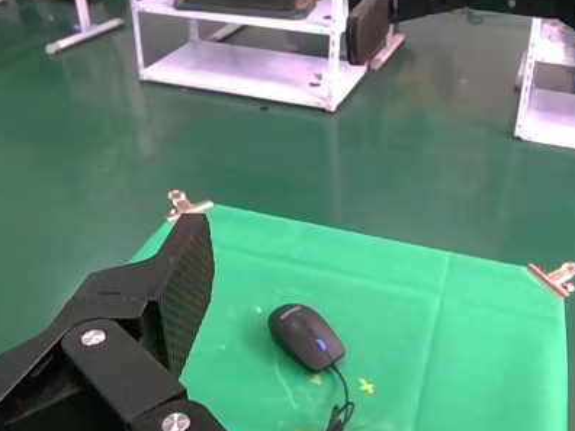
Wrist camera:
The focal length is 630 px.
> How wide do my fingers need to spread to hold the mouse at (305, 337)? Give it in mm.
55 millimetres
